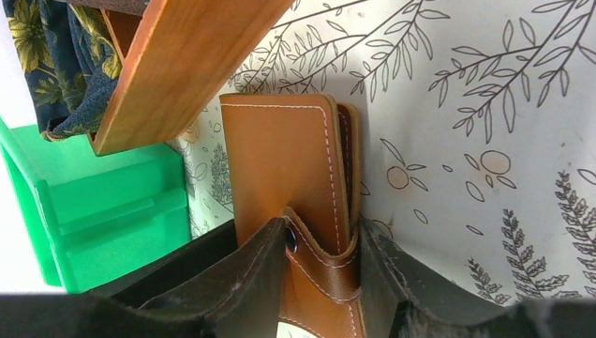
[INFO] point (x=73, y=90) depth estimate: 21.1 cm
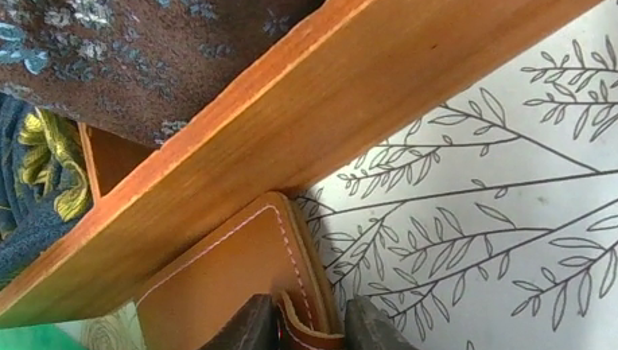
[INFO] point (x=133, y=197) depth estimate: 12.6 cm
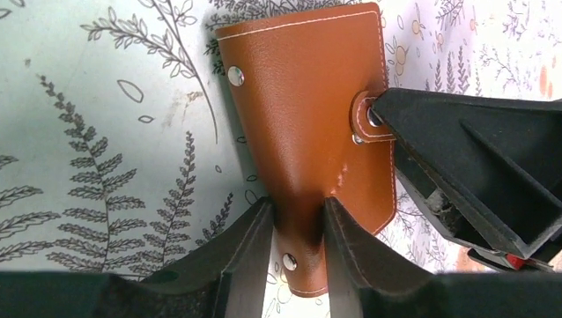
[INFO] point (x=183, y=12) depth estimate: 12.2 cm
